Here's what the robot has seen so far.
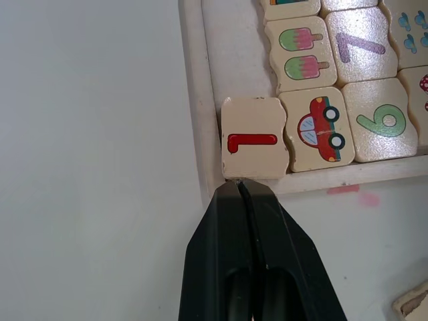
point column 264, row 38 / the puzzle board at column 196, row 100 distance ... 4.3cm
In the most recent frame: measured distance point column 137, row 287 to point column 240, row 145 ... 7.1cm
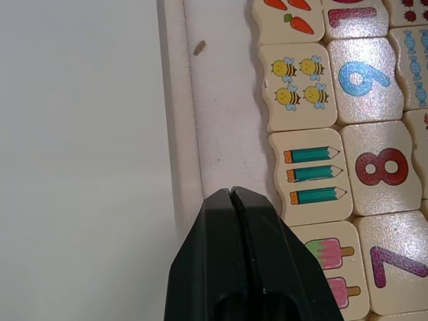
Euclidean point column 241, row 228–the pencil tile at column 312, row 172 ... 5.4cm
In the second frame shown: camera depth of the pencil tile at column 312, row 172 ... 11.8cm
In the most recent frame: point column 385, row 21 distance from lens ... 13.2cm
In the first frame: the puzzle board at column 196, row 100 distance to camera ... 11.8cm
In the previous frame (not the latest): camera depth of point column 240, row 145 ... 11.1cm
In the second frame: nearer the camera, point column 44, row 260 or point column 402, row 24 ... point column 44, row 260
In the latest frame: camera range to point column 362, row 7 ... 13.2cm
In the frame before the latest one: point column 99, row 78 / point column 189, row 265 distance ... 9.8cm
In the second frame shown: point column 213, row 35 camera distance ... 12.7cm
